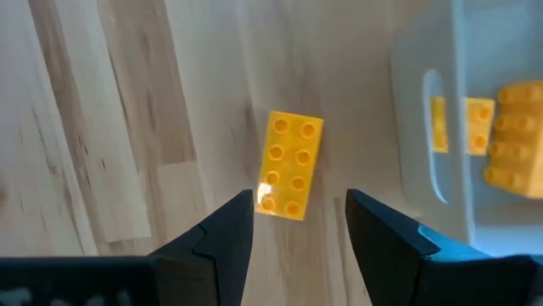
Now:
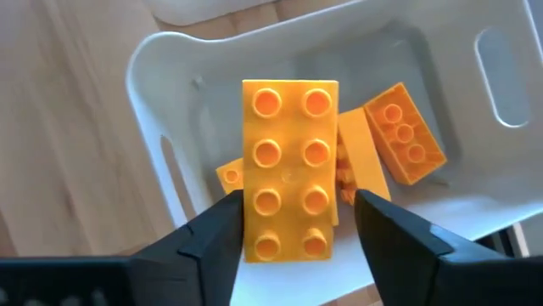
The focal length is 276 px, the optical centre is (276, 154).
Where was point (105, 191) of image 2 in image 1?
[288, 107]
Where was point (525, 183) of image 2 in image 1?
out of view
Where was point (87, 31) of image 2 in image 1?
out of view
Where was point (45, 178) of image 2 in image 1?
[232, 83]
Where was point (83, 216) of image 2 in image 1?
[262, 129]
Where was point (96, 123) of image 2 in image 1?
[292, 31]
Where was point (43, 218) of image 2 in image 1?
[224, 124]
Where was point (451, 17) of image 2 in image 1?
out of view
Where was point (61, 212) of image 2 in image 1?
[242, 121]
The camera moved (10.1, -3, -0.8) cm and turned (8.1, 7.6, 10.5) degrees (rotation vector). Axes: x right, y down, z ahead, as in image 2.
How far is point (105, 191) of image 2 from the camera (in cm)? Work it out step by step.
In image 1: (288, 107)
Lens distortion: small
With the camera's turn undone = (288, 107) rotated by (-8.1, -7.6, -10.5) degrees = (246, 148)
Shift in x = 246 - 105 = 141 px
Pixels from centre = 246 - 276 = -30 px
Depth = (focal length * move right - pixels from centre * move ahead) / shift = (276 * 10.1 - (-30) * (-0.8)) / 141 = (2787.6 - 24) / 141 = 2763.6 / 141 = 19.6 cm
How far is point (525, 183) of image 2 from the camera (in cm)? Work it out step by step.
In image 1: out of view, so can't triangulate
Depth by eye ≈ 15.9 cm
